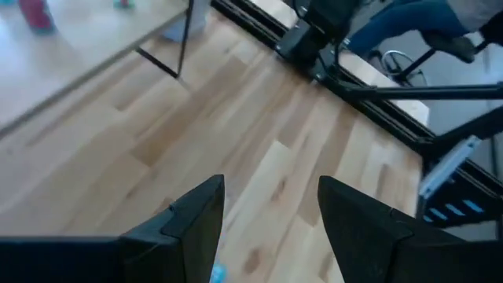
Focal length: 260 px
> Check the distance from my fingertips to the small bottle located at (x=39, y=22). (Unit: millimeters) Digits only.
280
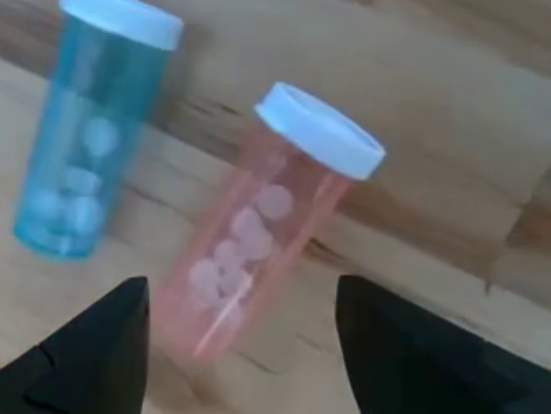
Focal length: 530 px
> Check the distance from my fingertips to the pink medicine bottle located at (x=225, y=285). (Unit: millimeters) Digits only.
30
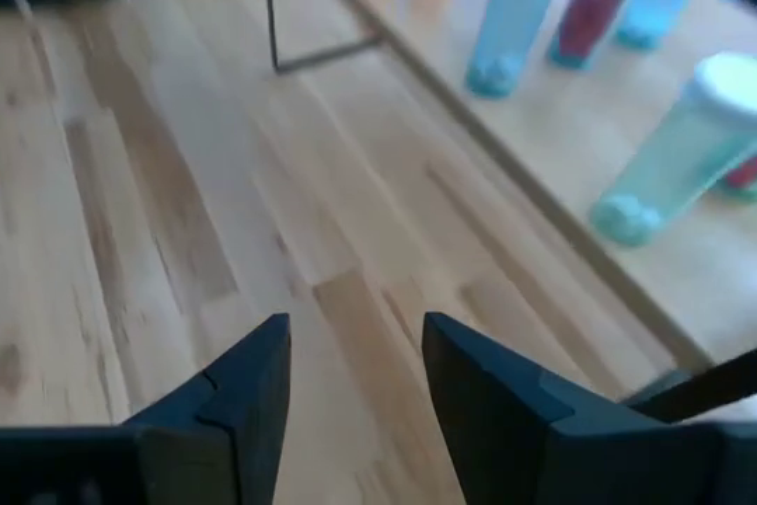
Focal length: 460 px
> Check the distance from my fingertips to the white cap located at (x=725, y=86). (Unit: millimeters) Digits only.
117
